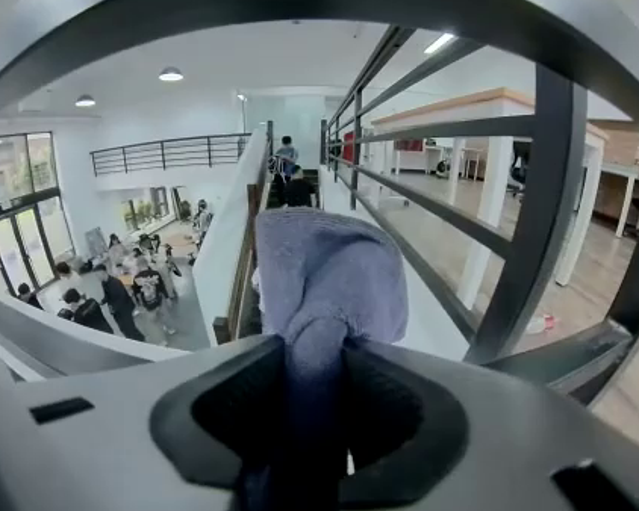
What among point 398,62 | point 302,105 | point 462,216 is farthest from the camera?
point 302,105

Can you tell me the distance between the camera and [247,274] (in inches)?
153.12

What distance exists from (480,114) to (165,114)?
7532mm

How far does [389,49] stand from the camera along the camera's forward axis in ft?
2.24

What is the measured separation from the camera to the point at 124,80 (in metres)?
4.03

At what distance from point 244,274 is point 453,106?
358.3 cm

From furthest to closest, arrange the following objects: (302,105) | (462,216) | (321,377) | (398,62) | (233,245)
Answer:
(302,105) > (398,62) > (233,245) > (462,216) > (321,377)

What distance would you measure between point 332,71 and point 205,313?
5.92 meters

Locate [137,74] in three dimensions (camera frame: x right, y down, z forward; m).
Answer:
(-5.034, -4.824, 3.997)

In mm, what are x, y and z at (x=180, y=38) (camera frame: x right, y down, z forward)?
(-3373, -5187, 3501)

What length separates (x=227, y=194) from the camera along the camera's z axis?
3.09 m

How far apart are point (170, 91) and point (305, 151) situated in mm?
4464

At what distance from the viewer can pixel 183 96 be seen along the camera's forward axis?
480.6 cm

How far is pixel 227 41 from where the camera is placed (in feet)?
12.80

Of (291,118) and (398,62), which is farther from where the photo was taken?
(291,118)

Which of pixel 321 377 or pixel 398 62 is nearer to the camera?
pixel 321 377

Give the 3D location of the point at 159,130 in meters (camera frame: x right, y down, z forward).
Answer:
(-4.706, -3.559, 5.201)

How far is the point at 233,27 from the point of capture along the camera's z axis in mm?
3644

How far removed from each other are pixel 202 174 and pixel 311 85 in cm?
386.8

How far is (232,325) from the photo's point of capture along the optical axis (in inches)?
117.75

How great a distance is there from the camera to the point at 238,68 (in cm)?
446.4

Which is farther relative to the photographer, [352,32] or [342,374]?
[352,32]

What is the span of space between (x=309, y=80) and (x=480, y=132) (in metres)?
6.09
